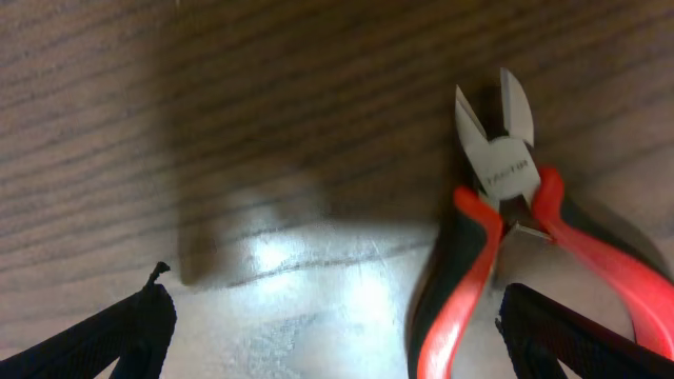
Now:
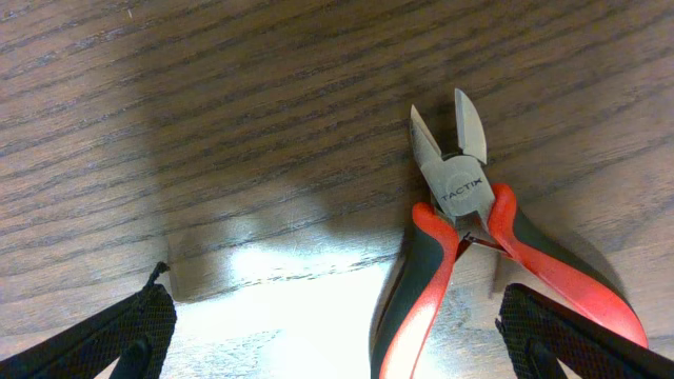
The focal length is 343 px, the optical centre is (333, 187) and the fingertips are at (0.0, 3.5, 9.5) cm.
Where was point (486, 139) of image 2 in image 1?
[533, 121]
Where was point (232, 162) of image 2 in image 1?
[267, 150]
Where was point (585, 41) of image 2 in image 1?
[638, 18]
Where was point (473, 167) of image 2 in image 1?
[519, 150]
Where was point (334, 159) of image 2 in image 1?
[375, 144]
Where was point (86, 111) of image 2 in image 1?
[102, 107]
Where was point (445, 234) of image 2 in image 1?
[488, 219]
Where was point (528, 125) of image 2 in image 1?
[576, 108]
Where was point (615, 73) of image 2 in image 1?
[669, 51]
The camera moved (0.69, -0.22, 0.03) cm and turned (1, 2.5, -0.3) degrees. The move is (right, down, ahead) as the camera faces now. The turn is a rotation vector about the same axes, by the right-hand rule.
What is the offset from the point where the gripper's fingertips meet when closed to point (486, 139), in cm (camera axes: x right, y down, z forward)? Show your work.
Match in image 1: (533, 121)
Lens distortion: small, but the shift is too small to rely on once the turn is undone
Depth by eye ≈ 8.7 cm
Right of the camera = (x − centre x) × depth / focal length = (486 − 333) × 8.7 / 343 = 3.9 cm
Down from the camera = (y − centre y) × depth / focal length = (139 − 187) × 8.7 / 343 = -1.2 cm
From the fingertips = (right, down, depth) − fingertips = (3.9, -1.2, 8.7) − (0.0, 3.5, 9.5) = (3.9, -4.7, -0.8) cm
Would closing now pinch that exact spot? no
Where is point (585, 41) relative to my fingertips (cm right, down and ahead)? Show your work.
Match in image 1: (638, 18)
Lens distortion: small
With the camera's turn undone = (638, 18) rotated by (-1, -2.5, 0.3) degrees = (611, 33)
Parallax in x = 611 − 585 = 26 px
Pixels from centre = 611 − 333 = 278 px
Depth = (focal length × move right − pixels from centre × move ahead) / parallax = (343 × 0.69 − 278 × 0.03) / 26 = (236.67 − 8.34) / 26 = 228.33 / 26 = 8.8 cm
Right of the camera = (x − centre x) × depth / focal length = (585 − 333) × 8.8 / 343 = 6.5 cm
Down from the camera = (y − centre y) × depth / focal length = (41 − 187) × 8.8 / 343 = -3.7 cm
From the fingertips = (right, down, depth) − fingertips = (6.5, -3.7, 8.8) − (0.0, 3.5, 9.5) = (6.5, -7.2, -0.7) cm
Would closing now pinch that exact spot? no
